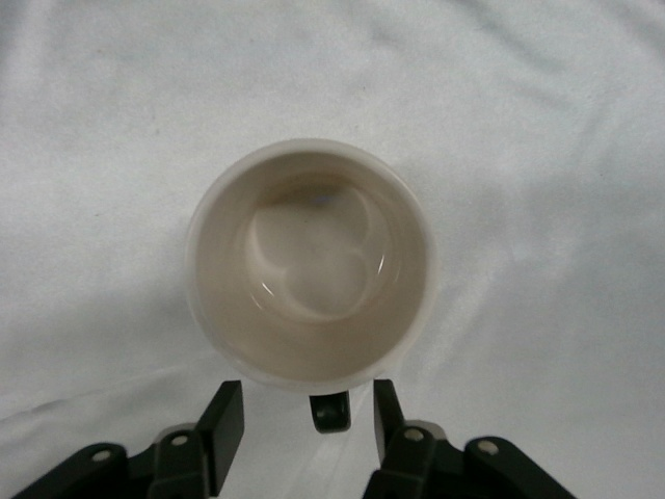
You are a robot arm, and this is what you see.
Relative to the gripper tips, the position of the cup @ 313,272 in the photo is higher.
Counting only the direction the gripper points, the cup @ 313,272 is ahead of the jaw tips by 6.4 centimetres.
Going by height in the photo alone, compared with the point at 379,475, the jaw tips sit higher.
